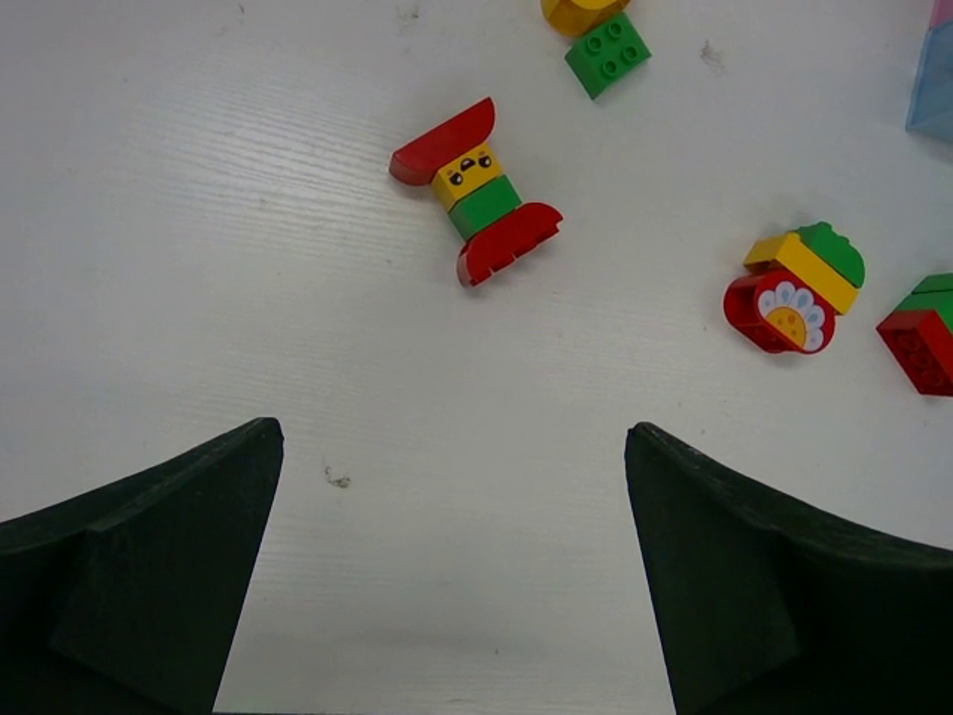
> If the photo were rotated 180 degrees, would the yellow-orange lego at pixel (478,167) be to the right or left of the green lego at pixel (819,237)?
right
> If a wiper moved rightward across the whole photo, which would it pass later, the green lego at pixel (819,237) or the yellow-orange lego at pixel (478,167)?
the green lego
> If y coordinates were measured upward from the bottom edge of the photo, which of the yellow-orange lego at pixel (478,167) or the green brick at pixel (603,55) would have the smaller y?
the yellow-orange lego
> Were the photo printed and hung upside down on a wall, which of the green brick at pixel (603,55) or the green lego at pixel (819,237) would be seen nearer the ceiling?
the green lego
